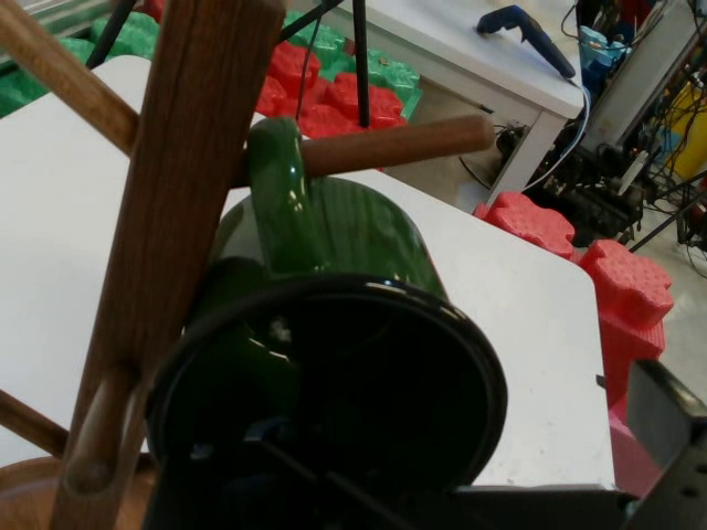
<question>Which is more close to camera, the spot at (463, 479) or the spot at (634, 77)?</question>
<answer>spot at (463, 479)</answer>
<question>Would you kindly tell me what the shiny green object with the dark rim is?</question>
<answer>A mug</answer>
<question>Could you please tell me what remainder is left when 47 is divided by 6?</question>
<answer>The remainder is 5.</answer>
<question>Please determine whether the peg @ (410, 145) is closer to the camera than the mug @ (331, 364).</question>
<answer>Yes</answer>
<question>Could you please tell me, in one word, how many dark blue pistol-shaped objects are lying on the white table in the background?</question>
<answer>One</answer>
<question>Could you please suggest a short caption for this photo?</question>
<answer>Green mug on a wooden rack</answer>
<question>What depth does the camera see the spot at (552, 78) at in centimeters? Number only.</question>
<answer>130.8</answer>
